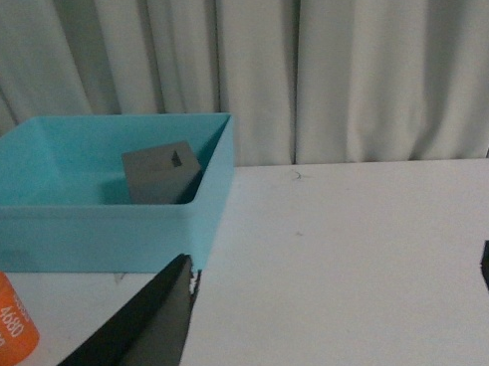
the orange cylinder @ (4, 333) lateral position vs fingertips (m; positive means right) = -0.256
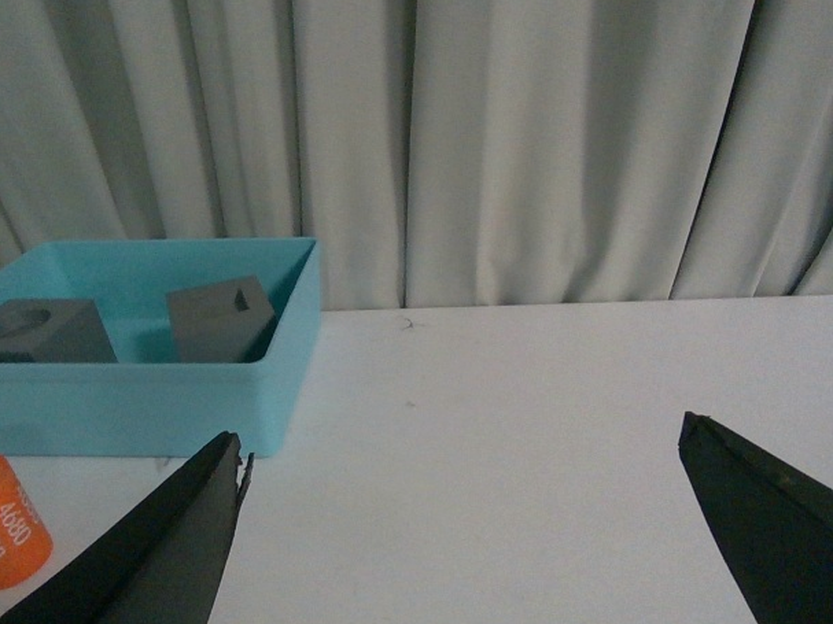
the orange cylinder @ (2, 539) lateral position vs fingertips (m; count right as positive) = -0.256
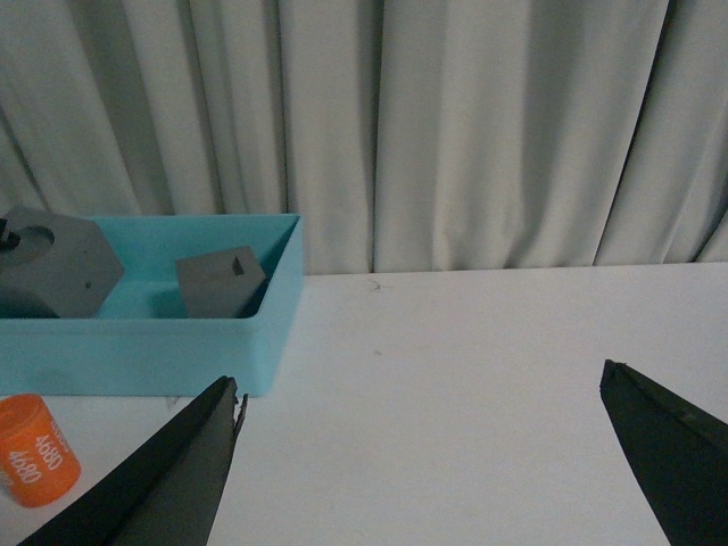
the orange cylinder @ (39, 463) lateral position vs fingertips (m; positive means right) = -0.255
